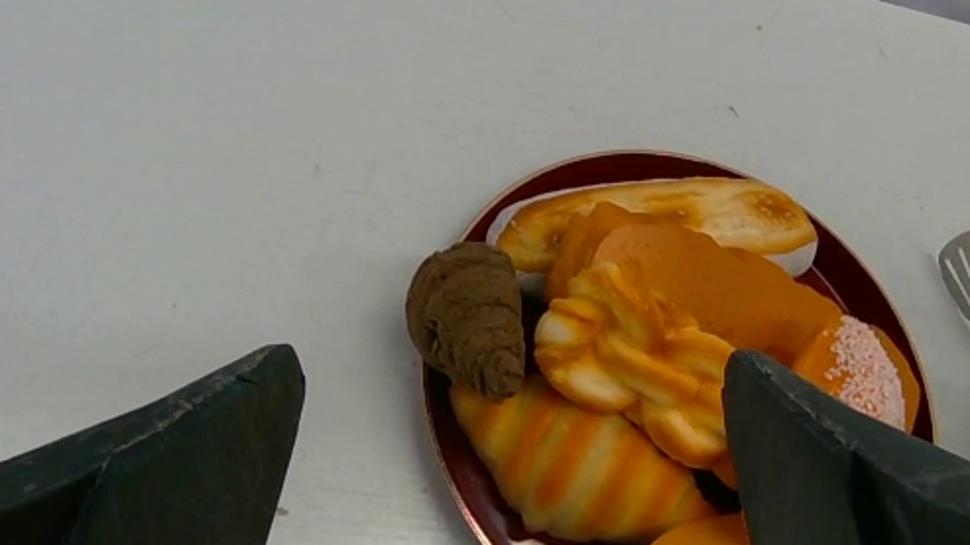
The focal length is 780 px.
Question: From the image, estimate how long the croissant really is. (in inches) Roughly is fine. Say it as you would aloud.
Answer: Five inches

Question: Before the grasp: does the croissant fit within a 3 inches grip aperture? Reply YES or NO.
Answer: YES

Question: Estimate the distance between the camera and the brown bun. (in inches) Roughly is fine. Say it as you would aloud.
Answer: Fourteen inches

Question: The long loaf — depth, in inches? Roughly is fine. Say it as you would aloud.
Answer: Eighteen inches

